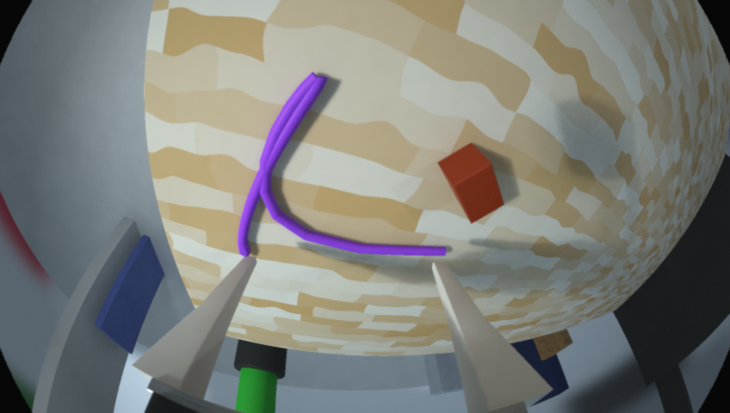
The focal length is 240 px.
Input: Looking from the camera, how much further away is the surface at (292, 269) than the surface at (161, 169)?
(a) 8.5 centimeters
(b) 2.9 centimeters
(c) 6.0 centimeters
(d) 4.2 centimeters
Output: c
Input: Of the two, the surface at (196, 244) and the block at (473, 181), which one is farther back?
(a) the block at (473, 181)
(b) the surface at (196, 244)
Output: b
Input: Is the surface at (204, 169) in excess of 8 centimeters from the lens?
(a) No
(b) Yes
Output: b
